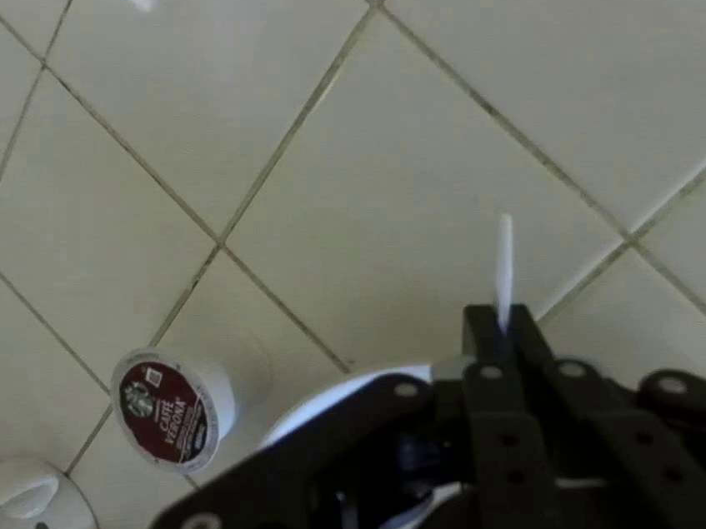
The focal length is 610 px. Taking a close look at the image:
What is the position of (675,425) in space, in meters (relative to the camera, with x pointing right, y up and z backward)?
(0.060, -0.030, -0.110)

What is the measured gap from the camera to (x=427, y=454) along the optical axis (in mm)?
121

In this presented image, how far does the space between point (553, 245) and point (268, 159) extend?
0.11 metres

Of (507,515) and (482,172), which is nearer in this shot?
(507,515)

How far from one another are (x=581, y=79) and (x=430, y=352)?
0.358 feet

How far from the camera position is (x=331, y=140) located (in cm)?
22.6

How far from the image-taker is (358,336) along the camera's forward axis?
24.3 centimetres

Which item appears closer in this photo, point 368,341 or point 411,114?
point 411,114

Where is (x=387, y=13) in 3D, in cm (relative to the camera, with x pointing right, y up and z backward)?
(1.2, 8.3, -20.4)

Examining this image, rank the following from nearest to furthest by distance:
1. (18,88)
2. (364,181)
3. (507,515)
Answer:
1. (507,515)
2. (364,181)
3. (18,88)

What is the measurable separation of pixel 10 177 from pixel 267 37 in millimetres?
163

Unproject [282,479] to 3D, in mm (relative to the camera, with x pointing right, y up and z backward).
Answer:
(-11, -33, -95)

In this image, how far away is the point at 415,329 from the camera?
0.756ft

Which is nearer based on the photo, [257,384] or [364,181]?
[364,181]

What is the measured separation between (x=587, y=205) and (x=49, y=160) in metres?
0.24

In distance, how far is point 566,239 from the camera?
19.6 centimetres

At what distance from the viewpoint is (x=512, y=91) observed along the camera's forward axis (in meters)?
0.19

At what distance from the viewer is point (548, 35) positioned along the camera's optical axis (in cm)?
18.3

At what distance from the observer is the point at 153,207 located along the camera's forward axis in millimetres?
273

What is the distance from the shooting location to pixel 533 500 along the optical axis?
81 mm

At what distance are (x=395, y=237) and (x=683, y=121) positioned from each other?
0.10 meters

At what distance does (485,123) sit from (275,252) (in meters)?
0.10

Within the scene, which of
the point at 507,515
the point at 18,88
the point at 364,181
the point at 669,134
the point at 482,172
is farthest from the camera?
the point at 18,88
